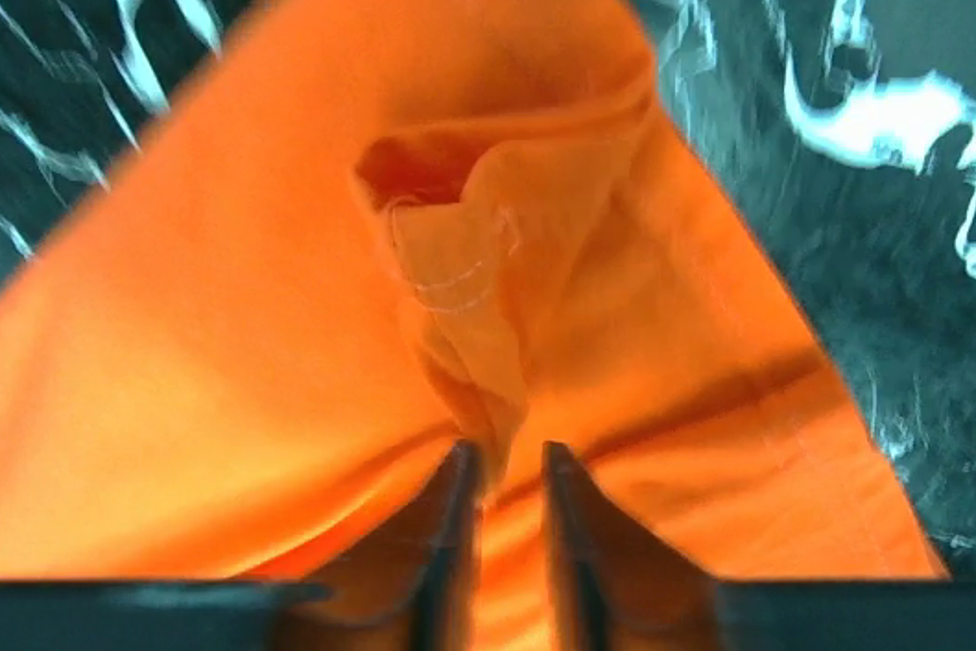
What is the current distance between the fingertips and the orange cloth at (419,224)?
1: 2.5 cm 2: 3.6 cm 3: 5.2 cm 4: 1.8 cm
3
